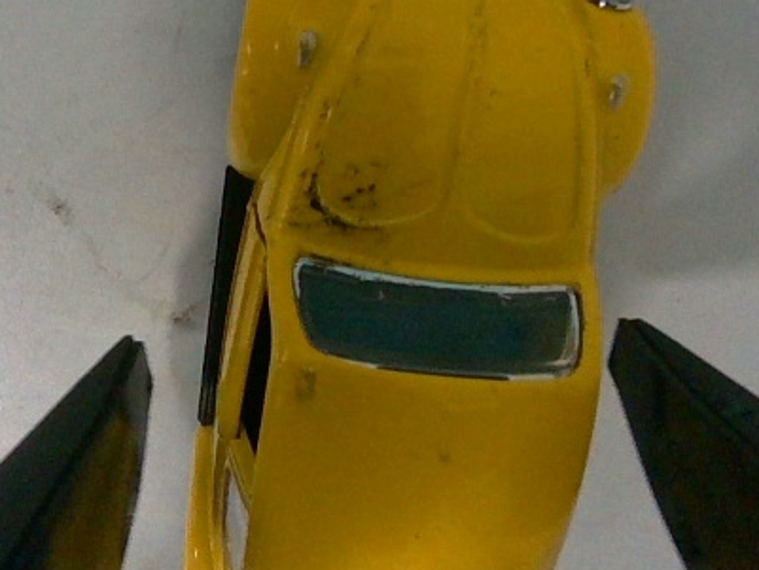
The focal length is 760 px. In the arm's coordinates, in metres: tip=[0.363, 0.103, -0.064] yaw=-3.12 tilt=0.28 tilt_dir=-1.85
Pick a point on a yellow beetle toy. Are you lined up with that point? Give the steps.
Yellow beetle toy: at (430, 283)
Where the gripper would land: (345, 344)
Offset right in the picture ≈ 0.006 m
Offset up in the picture ≈ 0.015 m
Picture right, in the arm's axes = (cos(yaw), sin(yaw)) = (cos(-3.12), sin(-3.12)) = (-1.000, -0.022)
Picture up, in the arm's axes = (-sin(yaw), cos(yaw)) = (0.022, -1.000)
Move = offset right * picture right + offset up * picture up = 0.006 * (-1.000, -0.022) + 0.015 * (0.022, -1.000) = (-0.006, -0.015) m
Target = tip + move = (0.363, 0.103) + (-0.006, -0.015) = (0.357, 0.088) m
Distance to move = sqrt((-0.006)^2 + (-0.015)^2) = 0.016 m
Lined up (within 0.02 m)? 0.016 < 0.02, so yes
